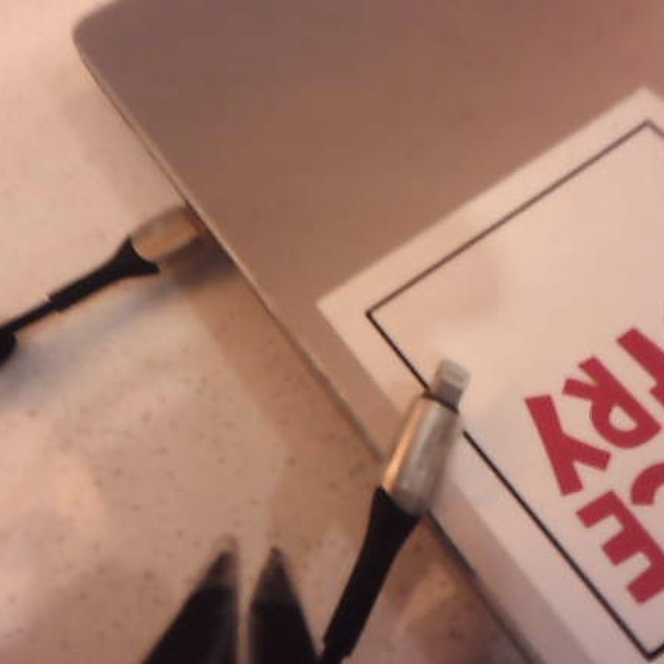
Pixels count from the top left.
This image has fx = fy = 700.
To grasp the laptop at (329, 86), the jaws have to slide right.
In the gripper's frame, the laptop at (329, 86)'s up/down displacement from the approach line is 4.0 cm up.
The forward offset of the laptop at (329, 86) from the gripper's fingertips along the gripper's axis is 11.7 cm.
